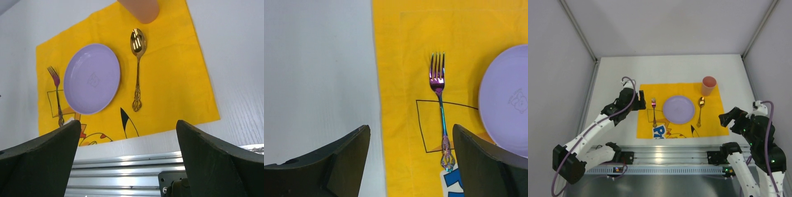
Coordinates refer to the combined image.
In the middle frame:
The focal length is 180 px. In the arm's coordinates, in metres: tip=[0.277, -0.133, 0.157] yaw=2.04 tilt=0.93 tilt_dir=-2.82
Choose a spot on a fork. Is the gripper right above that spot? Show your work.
Fork: pixel (442, 117)
Going straight down, the gripper lands at: (395, 122)
Gap right in the picture ≈ 0.080 m
Gap up in the picture ≈ 0.010 m
Picture right, in the arm's axes = (cos(yaw), sin(yaw)) = (cos(2.04), sin(2.04)) = (-0.452, 0.892)
Picture up, in the arm's axes = (-sin(yaw), cos(yaw)) = (-0.892, -0.452)
Move = gap right × picture right + gap up × picture up = 0.080 × (-0.452, 0.892) + 0.010 × (-0.892, -0.452) = (-0.045, 0.067) m
Target = tip + move = (0.277, -0.133) + (-0.045, 0.067) = (0.232, -0.066) m
Distance to move = √((-0.045)² + 0.067²) = 0.081 m
Lined up (within 0.02 m)? 0.081 ≥ 0.02, so no
